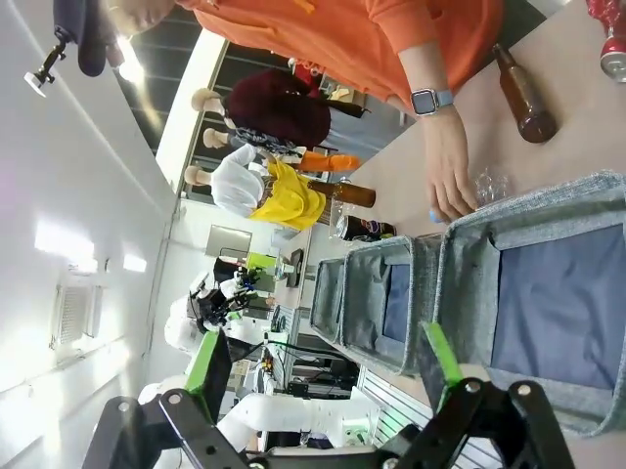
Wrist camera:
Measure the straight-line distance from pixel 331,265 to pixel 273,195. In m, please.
~1.69 m.
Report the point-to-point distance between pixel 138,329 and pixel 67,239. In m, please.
~2.57 m.
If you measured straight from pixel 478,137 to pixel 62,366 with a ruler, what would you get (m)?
~3.26 m.
